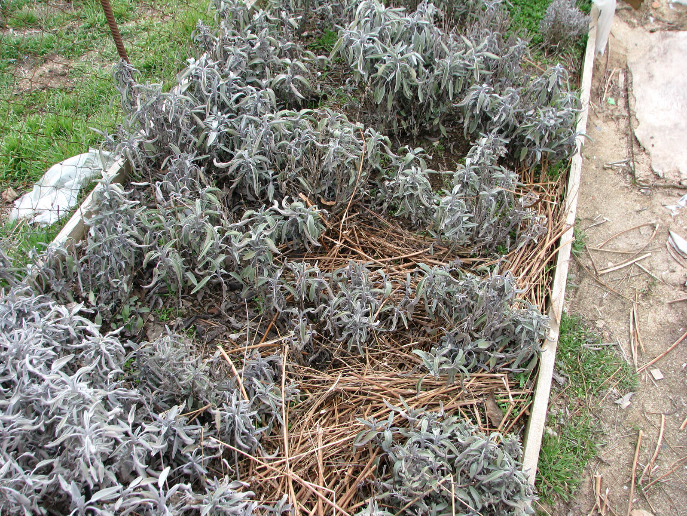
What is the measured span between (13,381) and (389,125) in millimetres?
2578

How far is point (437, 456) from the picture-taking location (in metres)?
2.00

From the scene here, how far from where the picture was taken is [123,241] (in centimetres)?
243

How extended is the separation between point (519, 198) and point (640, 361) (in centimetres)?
117

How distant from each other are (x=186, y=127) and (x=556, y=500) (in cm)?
277

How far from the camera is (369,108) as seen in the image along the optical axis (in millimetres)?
3373

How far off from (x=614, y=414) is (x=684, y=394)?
45 cm

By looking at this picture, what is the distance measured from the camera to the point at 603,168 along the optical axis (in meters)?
3.70

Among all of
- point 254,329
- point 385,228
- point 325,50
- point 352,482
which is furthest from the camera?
point 325,50

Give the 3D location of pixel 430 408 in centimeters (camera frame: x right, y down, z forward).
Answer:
(42, 72, 235)

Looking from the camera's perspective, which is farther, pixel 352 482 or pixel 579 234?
pixel 579 234

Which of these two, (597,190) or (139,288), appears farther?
(597,190)

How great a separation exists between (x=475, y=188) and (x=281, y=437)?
5.79 ft

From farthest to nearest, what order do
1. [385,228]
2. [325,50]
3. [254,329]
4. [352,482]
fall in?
[325,50], [385,228], [254,329], [352,482]

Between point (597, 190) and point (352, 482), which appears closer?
point (352, 482)

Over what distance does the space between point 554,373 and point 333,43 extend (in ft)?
9.63

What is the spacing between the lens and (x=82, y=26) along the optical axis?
4.21 meters

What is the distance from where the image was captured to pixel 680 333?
2926 mm

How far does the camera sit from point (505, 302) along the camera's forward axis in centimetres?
240

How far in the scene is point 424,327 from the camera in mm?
2600

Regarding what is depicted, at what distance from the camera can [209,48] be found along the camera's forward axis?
3.45 meters

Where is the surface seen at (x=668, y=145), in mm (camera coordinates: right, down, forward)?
(2507, -870, 3783)

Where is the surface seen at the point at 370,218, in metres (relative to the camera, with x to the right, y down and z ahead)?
(0.17, -0.25, 3.07)
